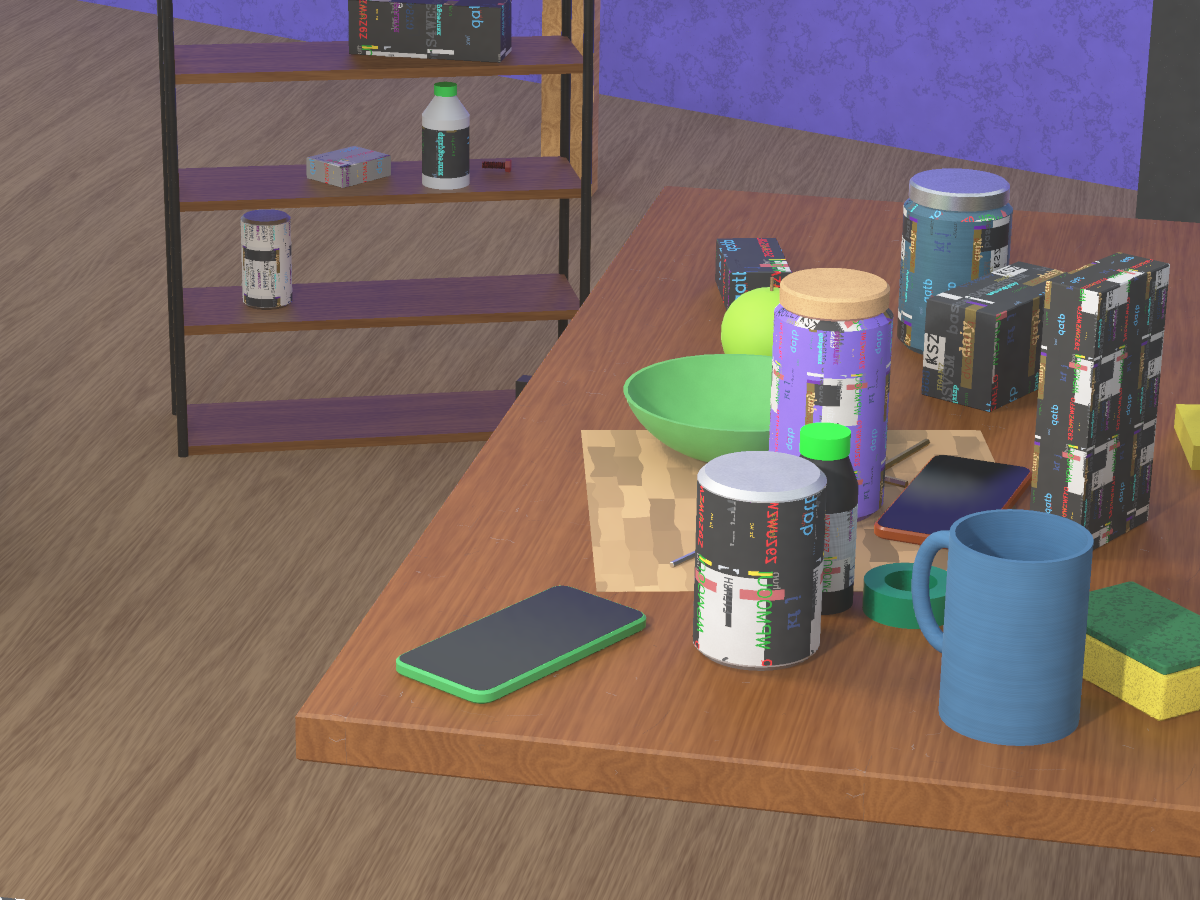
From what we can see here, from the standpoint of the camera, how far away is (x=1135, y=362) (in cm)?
185.7

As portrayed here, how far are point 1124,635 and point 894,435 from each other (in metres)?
0.42

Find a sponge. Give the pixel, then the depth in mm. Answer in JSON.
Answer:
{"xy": [1143, 650], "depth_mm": 1648}

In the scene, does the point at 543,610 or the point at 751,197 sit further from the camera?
the point at 751,197

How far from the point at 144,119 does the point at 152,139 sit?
0.498ft

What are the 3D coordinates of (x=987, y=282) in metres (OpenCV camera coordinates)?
(0.283, -0.122, 2.161)

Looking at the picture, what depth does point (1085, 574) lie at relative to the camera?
62.83 inches

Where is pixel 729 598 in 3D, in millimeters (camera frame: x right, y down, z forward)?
(74, 84, 1683)

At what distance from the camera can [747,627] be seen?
5.527 feet

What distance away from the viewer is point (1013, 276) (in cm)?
217.6

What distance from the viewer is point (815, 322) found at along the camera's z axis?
186.0 centimetres

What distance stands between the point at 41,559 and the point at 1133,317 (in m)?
2.03

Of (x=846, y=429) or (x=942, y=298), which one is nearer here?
(x=846, y=429)

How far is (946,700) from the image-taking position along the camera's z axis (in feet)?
5.35

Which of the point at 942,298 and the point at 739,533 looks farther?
the point at 942,298

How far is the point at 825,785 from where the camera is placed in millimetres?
1585

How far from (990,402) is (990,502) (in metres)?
0.20

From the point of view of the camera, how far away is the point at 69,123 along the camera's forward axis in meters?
5.56
